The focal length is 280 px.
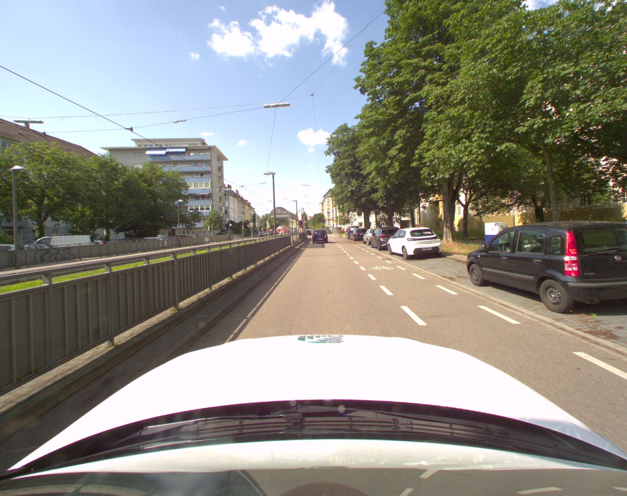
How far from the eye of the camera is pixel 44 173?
23894 millimetres

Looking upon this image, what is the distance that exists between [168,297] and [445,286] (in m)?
6.29

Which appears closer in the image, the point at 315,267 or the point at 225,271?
the point at 225,271

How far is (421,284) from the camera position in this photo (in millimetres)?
7655

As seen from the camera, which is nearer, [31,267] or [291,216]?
[31,267]

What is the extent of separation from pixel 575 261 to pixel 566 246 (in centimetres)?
30

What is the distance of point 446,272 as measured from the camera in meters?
9.27

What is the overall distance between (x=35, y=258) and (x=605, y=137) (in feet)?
83.3

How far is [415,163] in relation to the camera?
1537 cm

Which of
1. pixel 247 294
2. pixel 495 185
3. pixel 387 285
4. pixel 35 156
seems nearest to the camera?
pixel 247 294

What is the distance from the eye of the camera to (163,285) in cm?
432

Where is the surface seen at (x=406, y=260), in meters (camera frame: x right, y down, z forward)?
(4.31, 0.57, 13.01)

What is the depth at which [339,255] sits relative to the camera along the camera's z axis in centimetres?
1626

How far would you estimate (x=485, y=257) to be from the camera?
6650 mm

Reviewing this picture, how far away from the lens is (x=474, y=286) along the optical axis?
703 centimetres

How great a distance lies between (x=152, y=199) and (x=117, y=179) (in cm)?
603

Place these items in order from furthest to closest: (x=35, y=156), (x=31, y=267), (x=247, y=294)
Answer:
(x=35, y=156) → (x=31, y=267) → (x=247, y=294)

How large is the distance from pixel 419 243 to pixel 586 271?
8.46 meters

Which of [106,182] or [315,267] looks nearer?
[315,267]

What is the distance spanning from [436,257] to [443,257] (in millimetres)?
330

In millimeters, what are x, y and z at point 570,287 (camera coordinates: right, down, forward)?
(4152, 624, 4561)

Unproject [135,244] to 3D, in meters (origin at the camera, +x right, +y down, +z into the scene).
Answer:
(-13.22, -0.26, 21.21)

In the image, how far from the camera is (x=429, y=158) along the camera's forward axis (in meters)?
9.61
